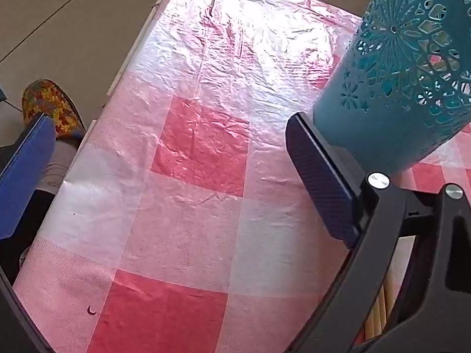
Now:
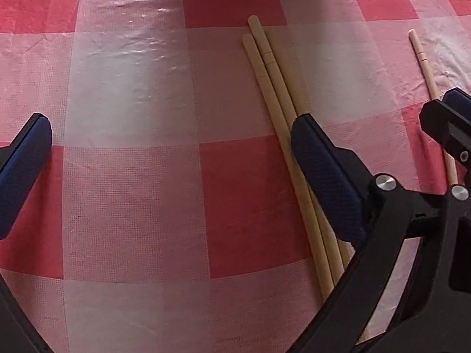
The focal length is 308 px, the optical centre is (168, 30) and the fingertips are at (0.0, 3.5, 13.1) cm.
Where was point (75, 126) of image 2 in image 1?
[238, 278]
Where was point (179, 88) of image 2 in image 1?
[311, 257]
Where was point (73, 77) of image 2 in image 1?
[239, 237]
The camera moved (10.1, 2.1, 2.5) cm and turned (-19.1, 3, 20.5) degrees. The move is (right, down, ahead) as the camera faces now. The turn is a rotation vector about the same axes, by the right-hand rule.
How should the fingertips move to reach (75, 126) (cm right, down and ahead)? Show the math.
Match in image 1: (238, 278)
Lens distortion: too large to triangulate
Depth ≈ 12.2 cm
Right of the camera ≈ -4.0 cm
Down from the camera ≈ 4.1 cm
Offset = (right, down, depth) − fingertips = (-4.0, 4.1, 12.2) − (0.0, 3.5, 13.1) = (-4.0, 0.6, -0.9) cm
Is that point where the fingertips would close? maybe
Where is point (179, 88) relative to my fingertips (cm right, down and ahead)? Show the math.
Match in image 1: (311, 257)
Lens distortion: too large to triangulate
Depth ≈ 13.5 cm
Right of the camera = (x − centre x) × depth / focal length = (179 − 168) × 13.5 / 308 = 0.5 cm
Down from the camera = (y − centre y) × depth / focal length = (88 − 30) × 13.5 / 308 = 2.5 cm
Offset = (right, down, depth) − fingertips = (0.5, 2.5, 13.5) − (0.0, 3.5, 13.1) = (0.5, -1.0, 0.4) cm
Is that point where the fingertips would close? maybe
